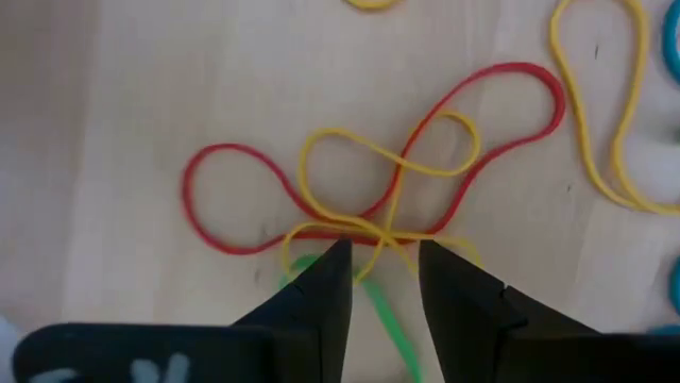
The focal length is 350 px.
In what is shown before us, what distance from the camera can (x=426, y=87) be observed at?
11.7 centimetres

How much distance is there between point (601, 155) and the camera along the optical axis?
0.116 meters

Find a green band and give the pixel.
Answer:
(384, 318)

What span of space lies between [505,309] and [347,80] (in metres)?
0.087

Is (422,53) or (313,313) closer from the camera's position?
(313,313)

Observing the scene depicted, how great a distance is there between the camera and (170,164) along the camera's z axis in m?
0.124

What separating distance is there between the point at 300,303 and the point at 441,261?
0.132 ft

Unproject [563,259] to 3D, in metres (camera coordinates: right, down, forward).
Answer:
(0.078, 0.022, 0.120)

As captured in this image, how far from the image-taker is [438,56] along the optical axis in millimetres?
116

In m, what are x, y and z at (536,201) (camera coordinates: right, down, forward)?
(0.067, 0.002, 0.119)

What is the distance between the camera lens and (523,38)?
0.375ft

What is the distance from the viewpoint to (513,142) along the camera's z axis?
117 millimetres

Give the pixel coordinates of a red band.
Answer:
(230, 202)

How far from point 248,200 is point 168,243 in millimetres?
35

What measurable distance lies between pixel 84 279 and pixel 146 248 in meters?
0.028

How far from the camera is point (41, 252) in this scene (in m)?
0.130

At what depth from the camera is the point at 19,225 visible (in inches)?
5.10

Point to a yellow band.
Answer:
(366, 182)
